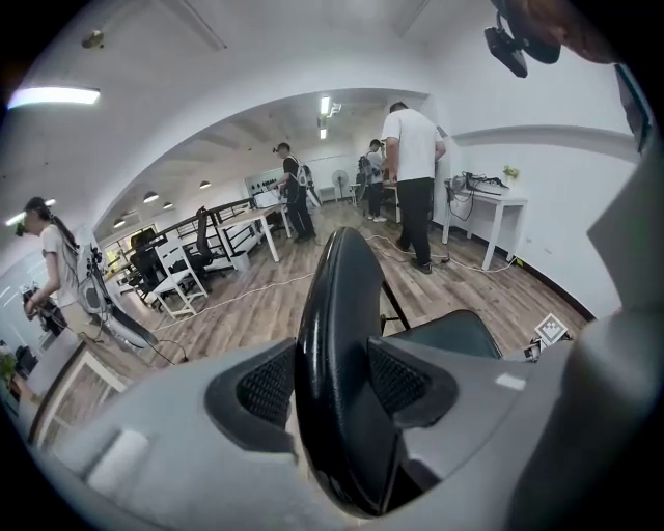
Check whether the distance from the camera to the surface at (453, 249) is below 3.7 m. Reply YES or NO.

YES.

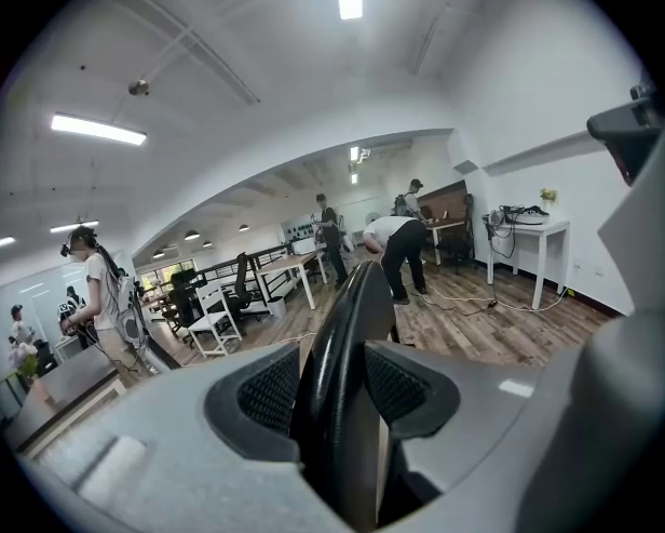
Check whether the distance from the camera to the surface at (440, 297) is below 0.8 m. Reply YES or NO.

NO.

